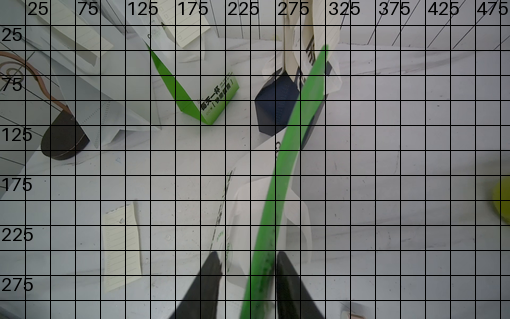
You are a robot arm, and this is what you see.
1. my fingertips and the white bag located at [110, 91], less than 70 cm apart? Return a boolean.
True
